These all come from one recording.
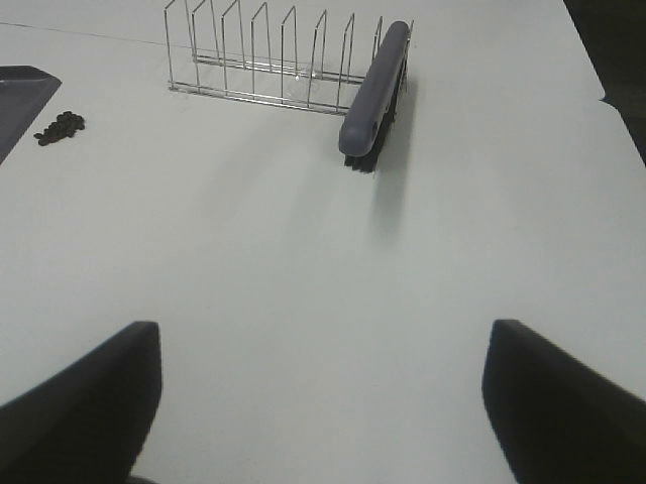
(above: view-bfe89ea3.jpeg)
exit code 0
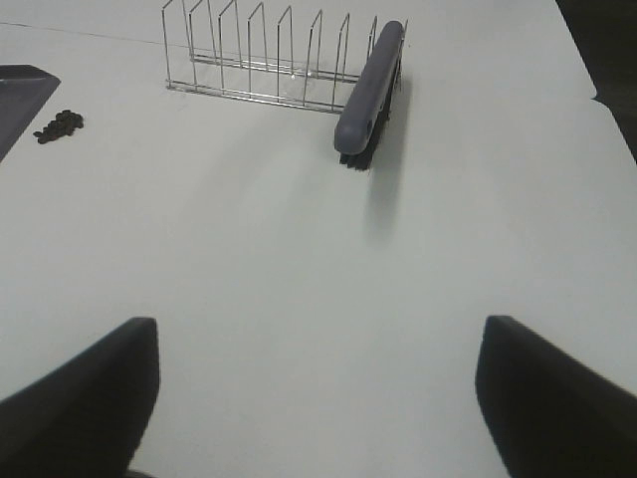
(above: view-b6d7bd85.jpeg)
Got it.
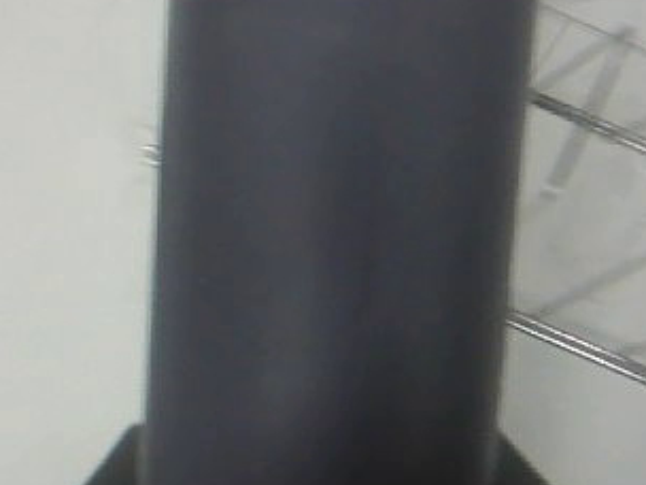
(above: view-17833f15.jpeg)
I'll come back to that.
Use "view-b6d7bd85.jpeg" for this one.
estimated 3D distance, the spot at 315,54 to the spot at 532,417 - 28 inches
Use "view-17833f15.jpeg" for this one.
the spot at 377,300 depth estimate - 3 inches
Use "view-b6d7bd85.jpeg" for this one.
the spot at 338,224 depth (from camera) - 20 inches
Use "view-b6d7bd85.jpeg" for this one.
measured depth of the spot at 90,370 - 4 inches
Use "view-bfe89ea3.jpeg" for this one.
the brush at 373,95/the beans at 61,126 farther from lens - the beans
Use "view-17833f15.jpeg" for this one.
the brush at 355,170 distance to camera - 3 inches
